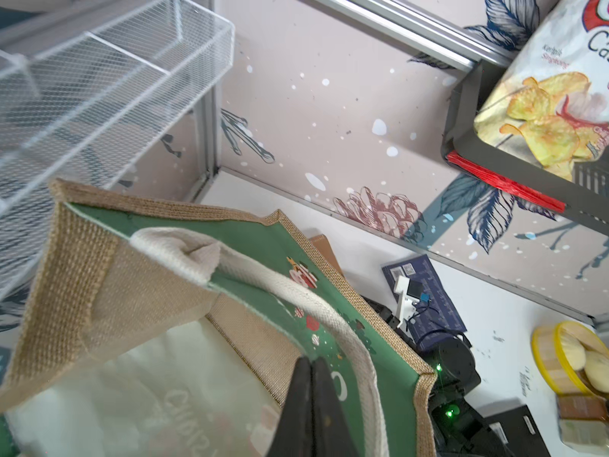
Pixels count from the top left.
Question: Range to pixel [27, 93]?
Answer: 20cm

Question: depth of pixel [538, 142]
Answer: 31cm

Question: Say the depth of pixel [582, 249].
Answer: 60cm

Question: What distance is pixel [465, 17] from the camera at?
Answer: 35cm

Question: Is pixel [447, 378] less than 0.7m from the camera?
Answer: Yes

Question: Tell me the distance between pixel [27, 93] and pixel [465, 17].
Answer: 51cm

